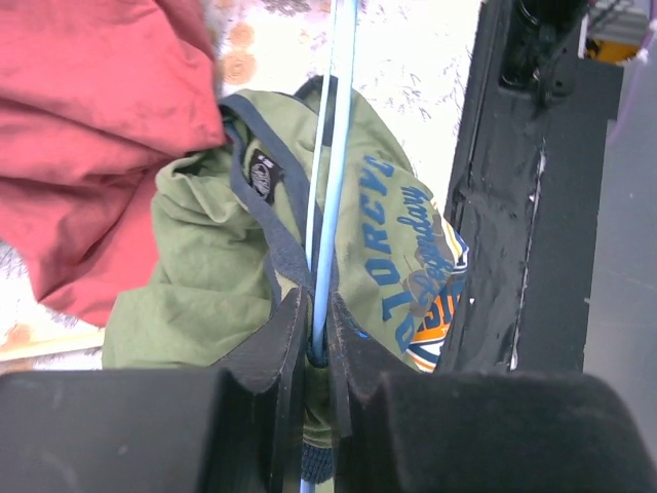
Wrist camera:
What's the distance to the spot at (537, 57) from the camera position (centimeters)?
That's 39.9 centimeters.
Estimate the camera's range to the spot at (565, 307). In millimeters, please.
342 millimeters or so.
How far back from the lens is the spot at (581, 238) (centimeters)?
35.7 centimeters or so.
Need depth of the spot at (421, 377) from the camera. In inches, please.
1.3 inches, roughly.
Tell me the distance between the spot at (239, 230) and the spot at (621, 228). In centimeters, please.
Straight line: 34.1 centimeters.
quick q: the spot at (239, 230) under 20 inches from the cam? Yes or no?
Yes
